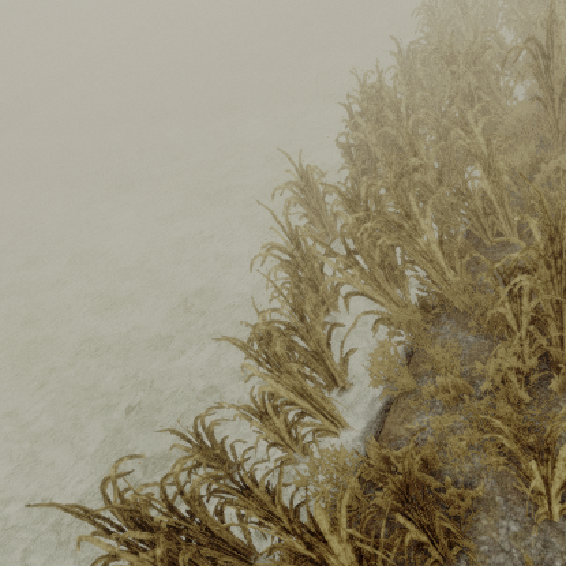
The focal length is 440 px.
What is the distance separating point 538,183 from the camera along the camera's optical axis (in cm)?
502

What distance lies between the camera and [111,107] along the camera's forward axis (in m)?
32.0

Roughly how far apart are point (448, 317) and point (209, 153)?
12140 millimetres

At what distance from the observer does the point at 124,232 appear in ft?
41.7

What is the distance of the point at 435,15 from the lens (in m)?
10.7

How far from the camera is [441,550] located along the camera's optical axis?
2672mm

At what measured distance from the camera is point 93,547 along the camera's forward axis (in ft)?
17.1

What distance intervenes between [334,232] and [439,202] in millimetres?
1866

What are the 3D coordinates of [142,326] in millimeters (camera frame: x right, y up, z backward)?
(-2515, -804, -8442)

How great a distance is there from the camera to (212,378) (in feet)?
21.1

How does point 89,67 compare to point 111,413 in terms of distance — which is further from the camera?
point 89,67

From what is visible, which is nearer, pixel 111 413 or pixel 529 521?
pixel 529 521

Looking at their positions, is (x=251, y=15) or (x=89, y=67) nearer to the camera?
(x=251, y=15)

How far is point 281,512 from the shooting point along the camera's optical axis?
6.47 ft

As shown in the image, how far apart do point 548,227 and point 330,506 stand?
113 inches

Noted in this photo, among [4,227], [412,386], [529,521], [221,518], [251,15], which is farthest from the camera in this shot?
[251,15]

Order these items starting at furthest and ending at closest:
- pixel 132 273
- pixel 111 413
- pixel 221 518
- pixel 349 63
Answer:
pixel 349 63 > pixel 132 273 > pixel 111 413 > pixel 221 518

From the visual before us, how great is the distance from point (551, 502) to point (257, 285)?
5.69 metres

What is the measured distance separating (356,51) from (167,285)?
529 inches

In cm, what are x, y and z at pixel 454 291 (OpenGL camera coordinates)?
(187, -9, -452)
